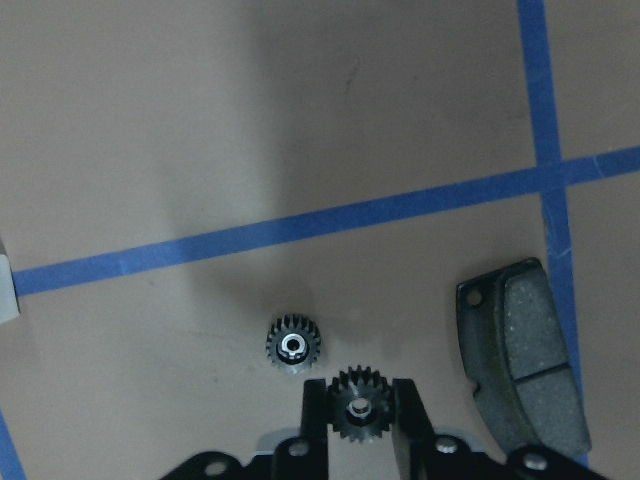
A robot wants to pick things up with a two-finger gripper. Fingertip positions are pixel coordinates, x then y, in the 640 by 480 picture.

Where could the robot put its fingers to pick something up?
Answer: [[241, 341], [344, 345]]

